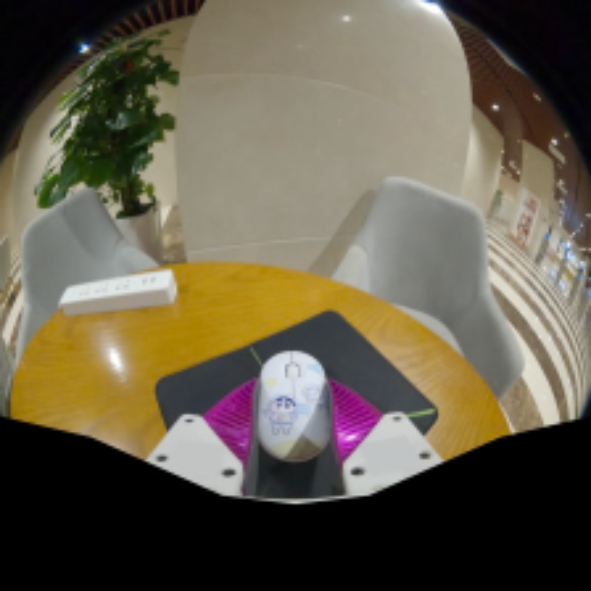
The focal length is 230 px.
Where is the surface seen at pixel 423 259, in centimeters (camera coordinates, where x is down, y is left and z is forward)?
(-13.1, -47.9, 76.8)

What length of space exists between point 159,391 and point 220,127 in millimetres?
675

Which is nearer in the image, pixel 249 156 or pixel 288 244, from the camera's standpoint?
pixel 249 156

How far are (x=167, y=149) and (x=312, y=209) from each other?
276.7 cm

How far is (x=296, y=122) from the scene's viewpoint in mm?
577

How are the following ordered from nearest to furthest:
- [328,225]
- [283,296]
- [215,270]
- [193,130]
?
[283,296] → [215,270] → [193,130] → [328,225]

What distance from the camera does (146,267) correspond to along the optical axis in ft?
1.940

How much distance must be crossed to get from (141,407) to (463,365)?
40.2 cm

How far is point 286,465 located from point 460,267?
88.8 centimetres

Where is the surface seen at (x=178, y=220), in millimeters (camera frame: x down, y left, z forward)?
(-888, 1406, 2402)

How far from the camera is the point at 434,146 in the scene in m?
0.757

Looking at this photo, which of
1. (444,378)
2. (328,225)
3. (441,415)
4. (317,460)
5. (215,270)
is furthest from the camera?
(328,225)

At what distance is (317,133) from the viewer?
62.0cm

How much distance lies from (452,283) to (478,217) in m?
0.300

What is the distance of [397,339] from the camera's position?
282 millimetres

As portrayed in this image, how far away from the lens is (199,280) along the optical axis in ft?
1.106

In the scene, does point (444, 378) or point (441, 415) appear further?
point (444, 378)

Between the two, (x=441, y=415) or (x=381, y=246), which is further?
(x=381, y=246)

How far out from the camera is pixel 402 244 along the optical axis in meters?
0.761

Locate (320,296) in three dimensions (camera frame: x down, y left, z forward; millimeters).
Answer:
(3, -36, 333)

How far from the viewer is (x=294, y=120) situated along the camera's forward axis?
1.865 feet

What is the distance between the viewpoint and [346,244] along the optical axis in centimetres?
95.9

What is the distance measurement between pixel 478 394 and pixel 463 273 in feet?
2.241
